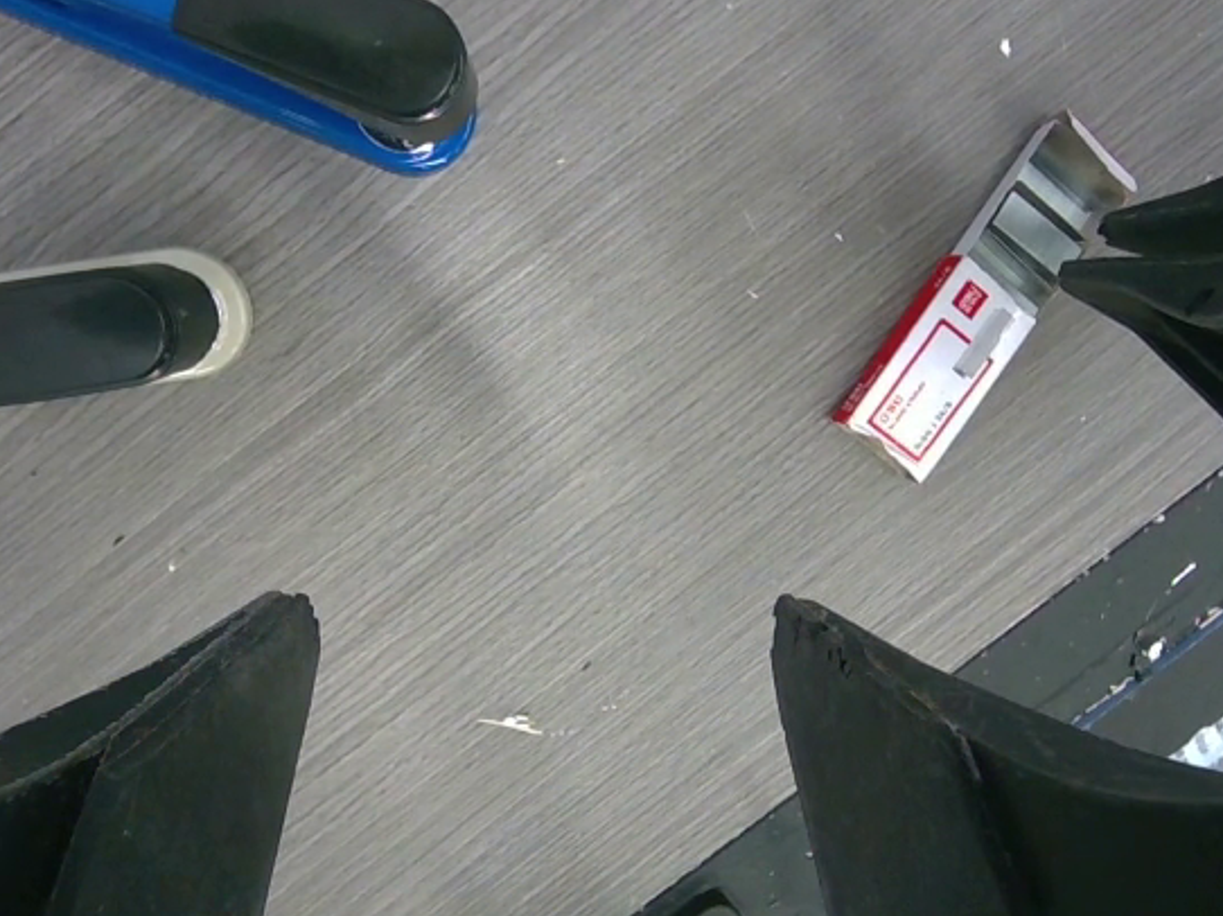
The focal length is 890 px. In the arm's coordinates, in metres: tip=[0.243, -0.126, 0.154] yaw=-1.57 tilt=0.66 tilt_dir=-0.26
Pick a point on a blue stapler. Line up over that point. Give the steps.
Blue stapler: pixel (294, 39)
Going straight down, the gripper lands at: (457, 455)
Offset right in the image ~ -0.039 m
Offset up in the image ~ 0.105 m
Image right, in the arm's axes = (cos(yaw), sin(yaw)) = (cos(-1.57), sin(-1.57)) = (0.001, -1.000)
Image up, in the arm's axes = (-sin(yaw), cos(yaw)) = (1.000, 0.001)
Move = offset right * image right + offset up * image up = -0.039 * (0.001, -1.000) + 0.105 * (1.000, 0.001) = (0.105, 0.039) m
New position = tip + move = (0.243, -0.126) + (0.105, 0.039) = (0.348, -0.087) m
Distance to move = sqrt(0.105**2 + 0.039**2) = 0.112 m
Lined up before moving (within 0.02 m)? 0.112 >= 0.02, so no
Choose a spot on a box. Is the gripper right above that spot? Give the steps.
Box: pixel (966, 326)
Going straight down, the gripper lands at: (457, 455)
Offset right in the image ~ 0.170 m
Offset up in the image ~ 0.040 m
Image right, in the arm's axes = (cos(yaw), sin(yaw)) = (cos(-1.57), sin(-1.57)) = (0.001, -1.000)
Image up, in the arm's axes = (-sin(yaw), cos(yaw)) = (1.000, 0.001)
Move = offset right * image right + offset up * image up = 0.170 * (0.001, -1.000) + 0.040 * (1.000, 0.001) = (0.040, -0.170) m
New position = tip + move = (0.243, -0.126) + (0.040, -0.170) = (0.283, -0.296) m
Distance to move = sqrt(0.040**2 + (-0.170)**2) = 0.175 m
Lined up (within 0.02 m)? 0.175 >= 0.02, so no
